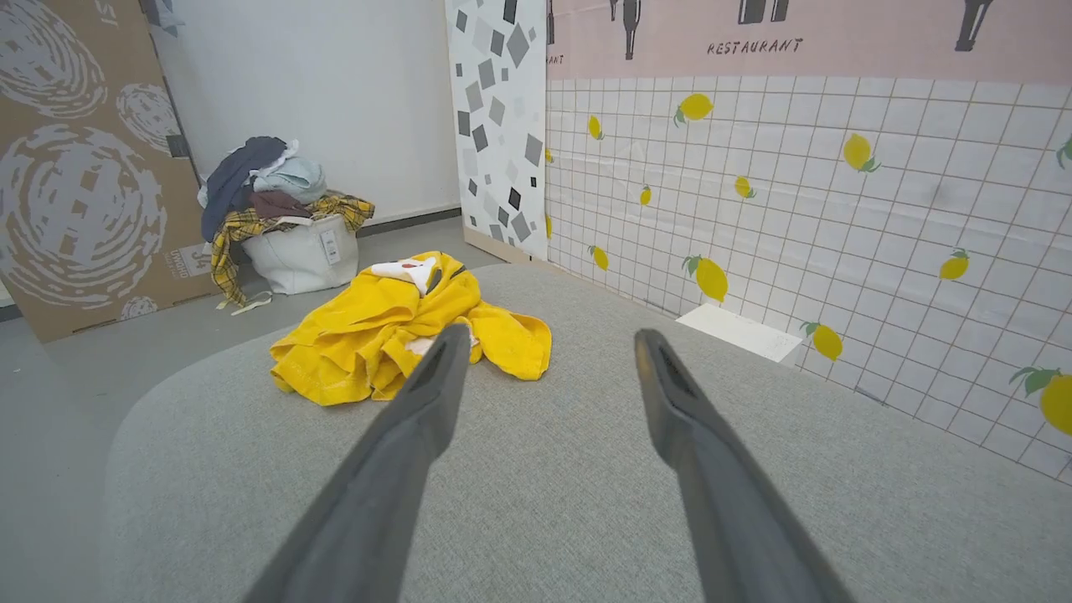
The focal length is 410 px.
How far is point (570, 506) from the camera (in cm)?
24.4
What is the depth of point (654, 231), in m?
1.002
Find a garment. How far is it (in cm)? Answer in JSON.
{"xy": [378, 335], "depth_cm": 33.5}
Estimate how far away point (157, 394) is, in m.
0.403
